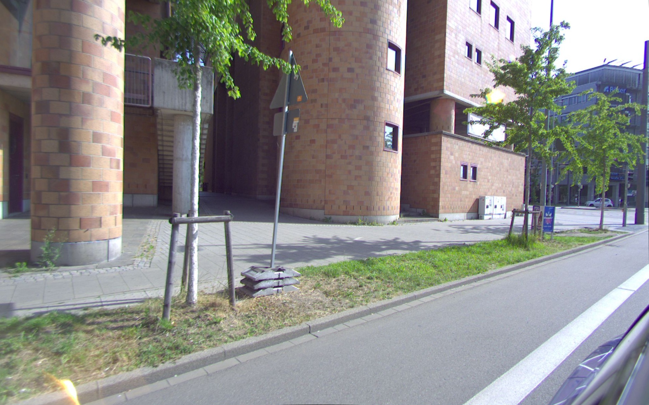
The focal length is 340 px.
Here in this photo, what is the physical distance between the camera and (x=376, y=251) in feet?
25.8

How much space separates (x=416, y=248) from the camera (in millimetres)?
8519

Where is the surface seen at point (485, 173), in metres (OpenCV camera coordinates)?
(10.08, -1.45, 20.49)

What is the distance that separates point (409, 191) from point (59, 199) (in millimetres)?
16172

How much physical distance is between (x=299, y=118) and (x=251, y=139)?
55.6 ft

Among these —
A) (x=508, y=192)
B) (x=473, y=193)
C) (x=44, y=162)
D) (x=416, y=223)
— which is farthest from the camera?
(x=508, y=192)

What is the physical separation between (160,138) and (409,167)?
12.6 meters

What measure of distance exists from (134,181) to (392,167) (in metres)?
10.6

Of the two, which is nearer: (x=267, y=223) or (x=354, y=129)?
(x=267, y=223)

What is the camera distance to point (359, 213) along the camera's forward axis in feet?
45.1

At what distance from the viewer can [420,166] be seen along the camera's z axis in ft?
59.6

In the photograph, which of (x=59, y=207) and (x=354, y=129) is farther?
(x=354, y=129)

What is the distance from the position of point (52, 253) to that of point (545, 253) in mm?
10916

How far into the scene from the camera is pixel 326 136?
13680 millimetres

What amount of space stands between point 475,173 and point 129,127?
18.1 metres

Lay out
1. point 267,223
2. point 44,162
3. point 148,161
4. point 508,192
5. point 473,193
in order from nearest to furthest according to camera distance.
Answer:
point 44,162 < point 267,223 < point 148,161 < point 473,193 < point 508,192

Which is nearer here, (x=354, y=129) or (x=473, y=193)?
(x=354, y=129)

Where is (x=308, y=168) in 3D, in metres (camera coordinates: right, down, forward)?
(-0.51, -1.20, 13.98)

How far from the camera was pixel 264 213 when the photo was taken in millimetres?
14243

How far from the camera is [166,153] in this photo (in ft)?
45.6

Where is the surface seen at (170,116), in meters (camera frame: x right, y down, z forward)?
(-5.40, -2.84, 12.11)

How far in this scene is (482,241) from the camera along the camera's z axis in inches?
399

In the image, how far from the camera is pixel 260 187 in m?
19.6
